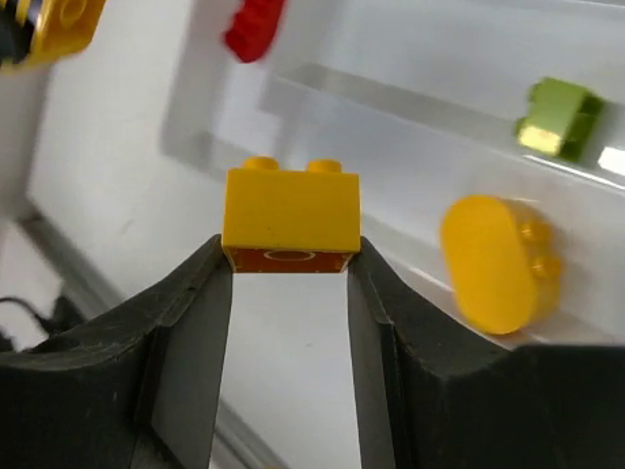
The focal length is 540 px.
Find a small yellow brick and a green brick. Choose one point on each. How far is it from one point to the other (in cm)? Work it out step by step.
Small yellow brick: pixel (292, 211), depth: about 12.4 cm
Green brick: pixel (560, 117), depth: about 22.2 cm
Difference across the image: about 11.4 cm
Depth difference = 22.2 - 12.4 = 9.8 cm
Distance = sqrt(difference across the image^2 + depth difference^2) = sqrt(11.4^2 + 9.8^2) = 15.0 cm
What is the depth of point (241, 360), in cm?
40.1
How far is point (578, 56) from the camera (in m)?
0.249
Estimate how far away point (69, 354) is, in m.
0.069
